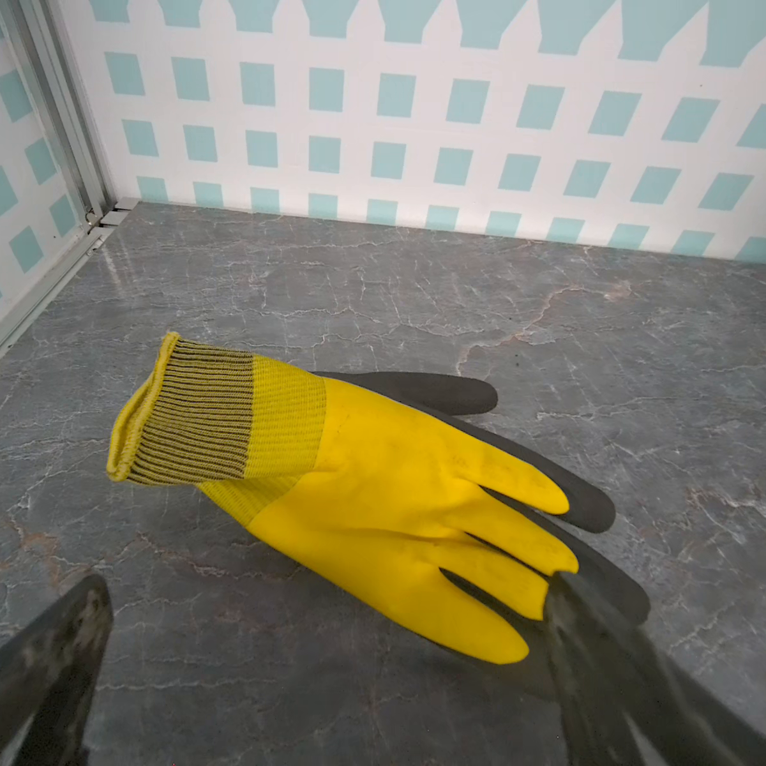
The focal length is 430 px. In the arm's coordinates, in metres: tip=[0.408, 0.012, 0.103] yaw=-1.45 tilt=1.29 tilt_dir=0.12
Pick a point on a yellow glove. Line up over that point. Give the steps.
Yellow glove: pixel (346, 477)
Spot straight below the gripper: (321, 711)
Offset right in the picture ≈ 0.009 m
Offset up in the picture ≈ 0.069 m
Picture right, in the arm's axes = (cos(yaw), sin(yaw)) = (cos(-1.45), sin(-1.45)) = (0.121, -0.993)
Picture up, in the arm's axes = (-sin(yaw), cos(yaw)) = (0.993, 0.121)
Move = offset right × picture right + offset up × picture up = 0.009 × (0.121, -0.993) + 0.069 × (0.993, 0.121) = (0.070, -0.001) m
New position = tip + move = (0.408, 0.012) + (0.070, -0.001) = (0.478, 0.011) m
Distance to move = √(0.070² + (-0.001)²) = 0.070 m
Lined up to begin with (within 0.02 m)? 0.070 ≥ 0.02, so no
